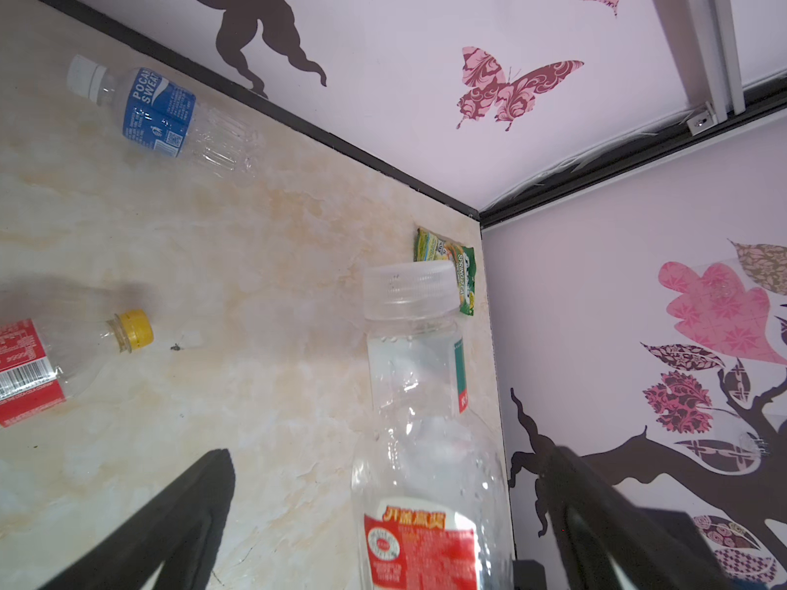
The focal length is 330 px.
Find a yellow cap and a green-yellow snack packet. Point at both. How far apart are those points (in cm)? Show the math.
Yellow cap: pixel (136, 322), depth ≈ 26.7 cm
Green-yellow snack packet: pixel (431, 249), depth ≈ 57.9 cm
Difference across the image ≈ 29.5 cm
Depth difference = 57.9 - 26.7 = 31.2 cm
Distance = sqrt(difference across the image^2 + depth difference^2) = sqrt(29.5^2 + 31.2^2) = 42.9 cm
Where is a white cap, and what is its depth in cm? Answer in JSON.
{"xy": [86, 72], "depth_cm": 28.6}
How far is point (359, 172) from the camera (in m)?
0.538
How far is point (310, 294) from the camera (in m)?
0.429
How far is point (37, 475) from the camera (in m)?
0.244
